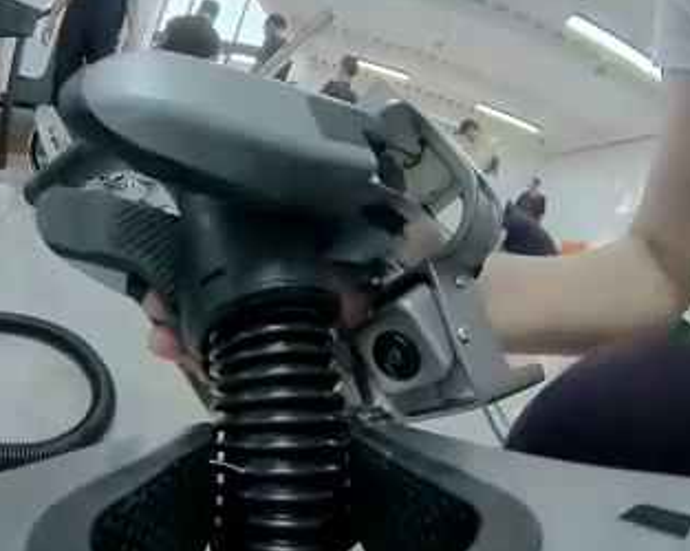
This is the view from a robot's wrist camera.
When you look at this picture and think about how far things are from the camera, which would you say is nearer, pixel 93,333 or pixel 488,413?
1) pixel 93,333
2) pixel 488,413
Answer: 1)
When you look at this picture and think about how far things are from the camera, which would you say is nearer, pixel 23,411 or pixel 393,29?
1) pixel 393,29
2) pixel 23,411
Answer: 2)
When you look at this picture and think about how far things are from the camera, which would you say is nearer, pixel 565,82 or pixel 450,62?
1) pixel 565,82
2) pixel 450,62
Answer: 1)
